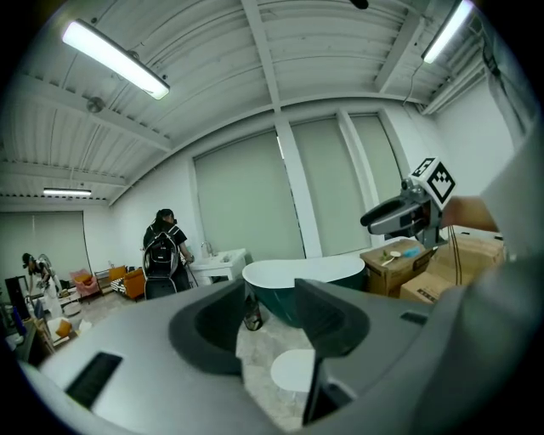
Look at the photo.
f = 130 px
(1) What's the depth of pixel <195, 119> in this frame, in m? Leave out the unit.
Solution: 1.557
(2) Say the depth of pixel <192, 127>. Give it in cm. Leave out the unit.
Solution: 169.3
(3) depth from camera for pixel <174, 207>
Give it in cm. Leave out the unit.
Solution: 204.6
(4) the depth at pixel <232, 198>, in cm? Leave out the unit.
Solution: 201.0
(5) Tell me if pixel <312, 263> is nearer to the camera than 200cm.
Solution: Yes
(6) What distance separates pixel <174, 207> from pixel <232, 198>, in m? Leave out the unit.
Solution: 1.162
